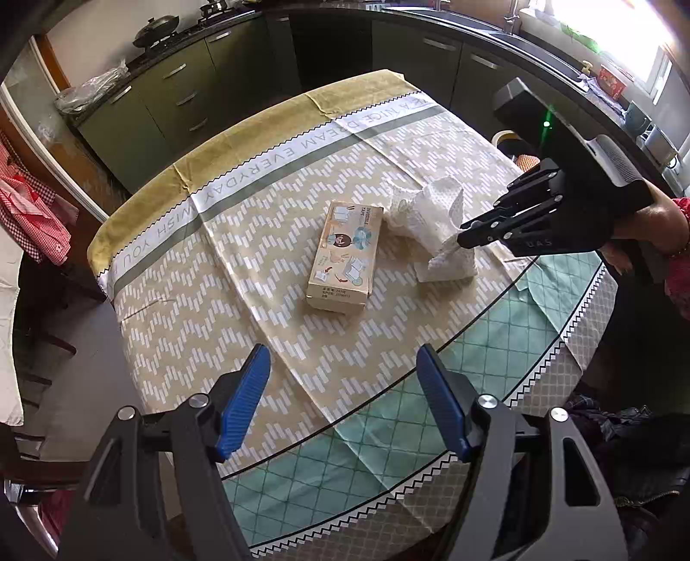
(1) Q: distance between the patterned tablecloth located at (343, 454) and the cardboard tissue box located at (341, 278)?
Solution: 161 millimeters
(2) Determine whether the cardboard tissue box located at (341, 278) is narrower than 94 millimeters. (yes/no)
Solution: yes
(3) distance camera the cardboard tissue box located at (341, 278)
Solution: 244 millimeters
